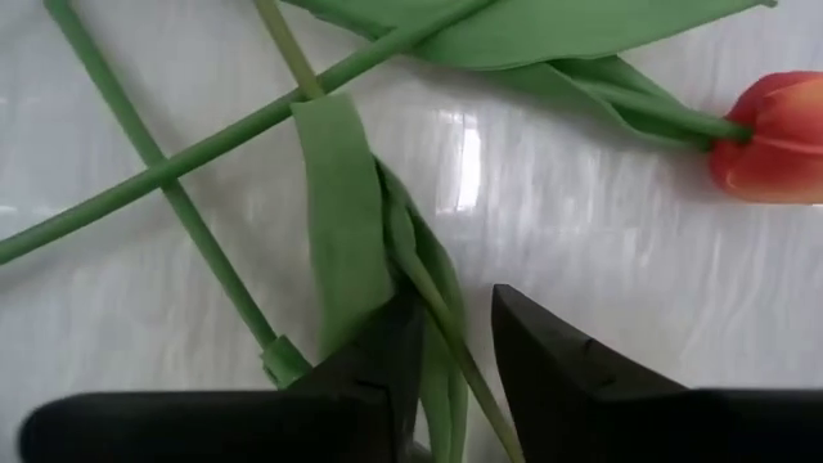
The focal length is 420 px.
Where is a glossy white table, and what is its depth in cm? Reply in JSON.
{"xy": [156, 323], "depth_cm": 11.2}
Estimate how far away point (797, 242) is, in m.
0.126
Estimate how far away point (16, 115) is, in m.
0.105
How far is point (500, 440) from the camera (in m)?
0.115
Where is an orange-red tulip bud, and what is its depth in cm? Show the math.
Position in the image: (772, 139)
Edges: (765, 76), (765, 202)
Span in the image = 202 - 76 = 126 px
Actual span: about 3.2 cm
Depth = focal length * actual span / span in the image = 420 * 3.2 / 126 = 10.7 cm
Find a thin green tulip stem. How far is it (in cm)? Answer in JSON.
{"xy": [431, 299], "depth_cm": 9.8}
